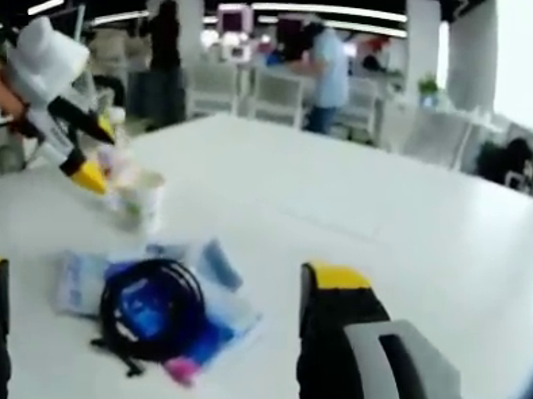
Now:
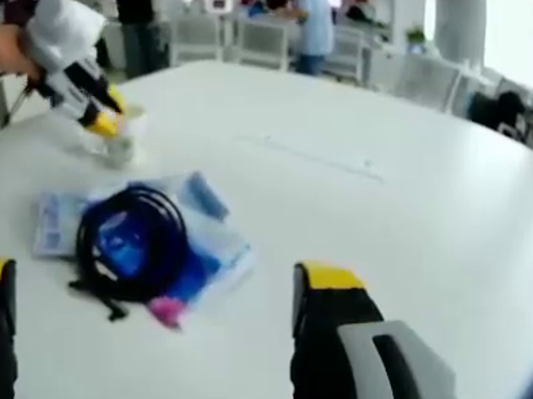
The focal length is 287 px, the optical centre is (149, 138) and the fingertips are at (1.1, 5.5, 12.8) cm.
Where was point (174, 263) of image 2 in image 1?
[191, 329]
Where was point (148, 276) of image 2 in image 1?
[166, 339]
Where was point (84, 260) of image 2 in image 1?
[107, 320]
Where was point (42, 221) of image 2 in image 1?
[65, 277]
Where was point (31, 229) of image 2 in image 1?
[54, 284]
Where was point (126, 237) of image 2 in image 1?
[146, 301]
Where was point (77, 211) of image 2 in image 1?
[101, 274]
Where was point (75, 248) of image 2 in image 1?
[98, 309]
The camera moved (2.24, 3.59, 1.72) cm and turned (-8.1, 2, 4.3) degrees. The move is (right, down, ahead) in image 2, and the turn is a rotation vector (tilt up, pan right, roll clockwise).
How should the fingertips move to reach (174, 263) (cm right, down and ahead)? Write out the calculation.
Same point in image 1: (191, 329)
Lens distortion: too large to triangulate
Depth by eye ≈ 23.2 cm
Right of the camera ≈ 2.2 cm
Down from the camera ≈ 10.8 cm
From the fingertips = (right, down, depth) - fingertips = (2.2, 10.8, 23.2) - (1.1, 5.5, 12.8) = (1.1, 5.3, 10.4) cm
Would the fingertips close on that exact spot? no
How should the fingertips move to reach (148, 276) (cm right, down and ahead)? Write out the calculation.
Same point in image 1: (166, 339)
Lens distortion: too large to triangulate
Depth by eye ≈ 23.2 cm
Right of the camera ≈ -0.1 cm
Down from the camera ≈ 12.1 cm
From the fingertips = (right, down, depth) - fingertips = (-0.1, 12.1, 23.2) - (1.1, 5.5, 12.8) = (-1.2, 6.6, 10.4) cm
Would the fingertips close on that exact spot? no
